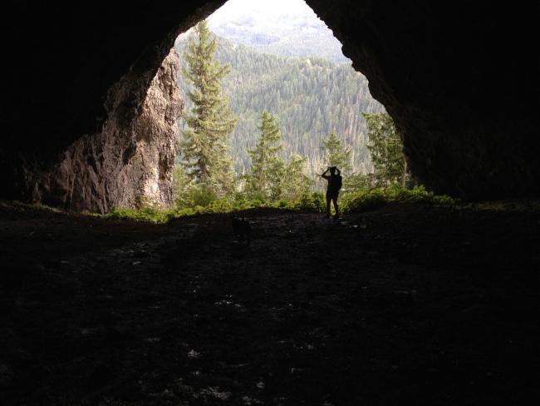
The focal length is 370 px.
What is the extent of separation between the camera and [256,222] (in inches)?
505

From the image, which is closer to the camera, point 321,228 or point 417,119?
point 321,228

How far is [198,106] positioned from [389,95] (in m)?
30.6

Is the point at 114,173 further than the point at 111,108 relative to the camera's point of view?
Yes

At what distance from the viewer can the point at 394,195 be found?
573 inches

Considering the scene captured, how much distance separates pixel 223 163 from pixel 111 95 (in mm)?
27679

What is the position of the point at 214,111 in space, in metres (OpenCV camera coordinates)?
(-6.31, -10.49, 42.44)

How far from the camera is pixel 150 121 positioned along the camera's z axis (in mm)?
26438

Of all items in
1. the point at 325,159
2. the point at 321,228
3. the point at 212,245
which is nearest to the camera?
the point at 212,245

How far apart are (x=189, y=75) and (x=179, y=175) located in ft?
52.4

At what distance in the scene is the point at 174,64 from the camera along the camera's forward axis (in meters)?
28.2

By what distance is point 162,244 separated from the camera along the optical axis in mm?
8898

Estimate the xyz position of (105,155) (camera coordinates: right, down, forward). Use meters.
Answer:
(-8.07, -2.35, 18.27)

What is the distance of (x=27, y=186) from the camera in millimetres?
13078

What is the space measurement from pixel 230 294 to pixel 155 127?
940 inches

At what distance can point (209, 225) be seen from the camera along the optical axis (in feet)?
39.4

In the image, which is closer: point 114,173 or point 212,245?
point 212,245

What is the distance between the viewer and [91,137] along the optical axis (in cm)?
1669

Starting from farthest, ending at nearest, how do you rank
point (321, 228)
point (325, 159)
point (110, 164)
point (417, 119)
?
point (325, 159) > point (110, 164) > point (417, 119) > point (321, 228)

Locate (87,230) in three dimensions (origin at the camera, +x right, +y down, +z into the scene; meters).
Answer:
(-4.70, 0.72, 9.58)

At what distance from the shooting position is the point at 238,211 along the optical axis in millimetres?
16359

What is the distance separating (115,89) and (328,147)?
40635 mm

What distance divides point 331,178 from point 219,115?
3384 cm
